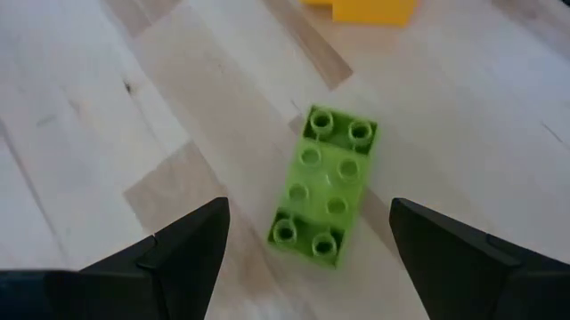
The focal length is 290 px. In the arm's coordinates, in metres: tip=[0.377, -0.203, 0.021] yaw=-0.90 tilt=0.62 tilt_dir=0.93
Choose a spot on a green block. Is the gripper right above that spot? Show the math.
Green block: at (324, 185)
Where the gripper would land: (315, 214)
Error right in the image ≈ 0.004 m
Error up in the image ≈ 0.012 m
Image right, in the arm's axes = (cos(yaw), sin(yaw)) = (cos(-0.90), sin(-0.90)) = (0.622, -0.783)
Image up, in the arm's axes = (-sin(yaw), cos(yaw)) = (0.783, 0.622)
Move = error right · image right + error up · image up = 0.004 · (0.622, -0.783) + 0.012 · (0.783, 0.622) = (0.012, 0.004) m
Target = tip + move = (0.377, -0.203) + (0.012, 0.004) = (0.389, -0.199) m
Length of the move = √(0.012² + 0.004²) = 0.013 m
Lined up (within 0.02 m)? 0.013 < 0.02, so yes
